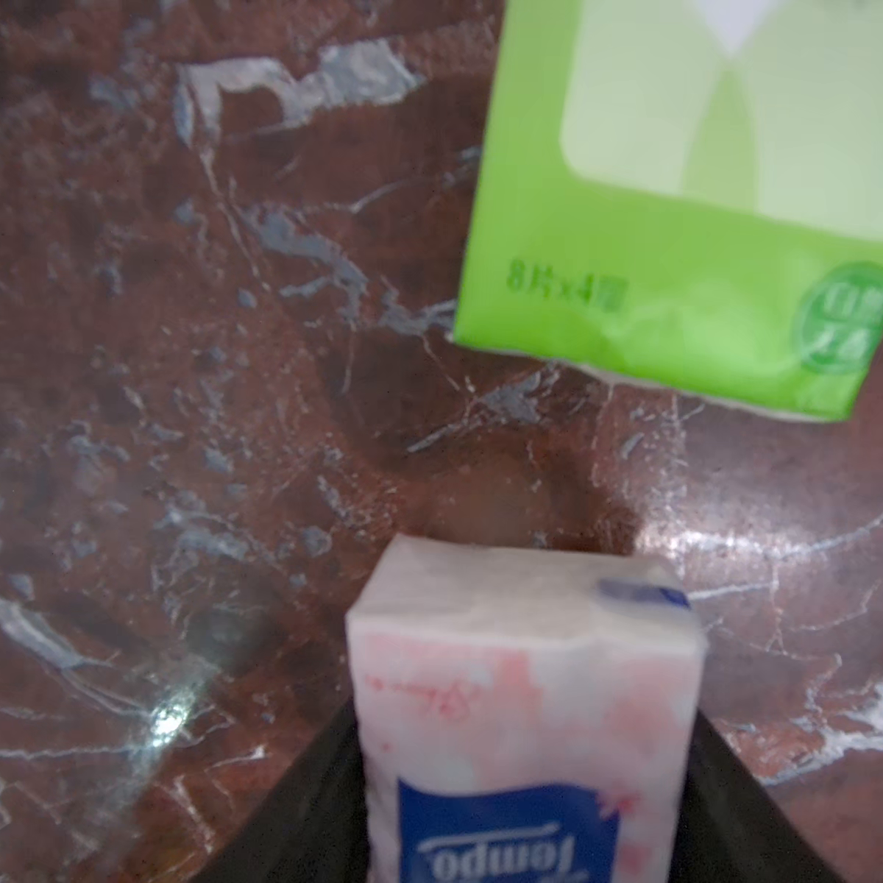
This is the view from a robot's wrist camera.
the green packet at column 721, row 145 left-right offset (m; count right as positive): +0.021
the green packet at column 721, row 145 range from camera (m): 0.052
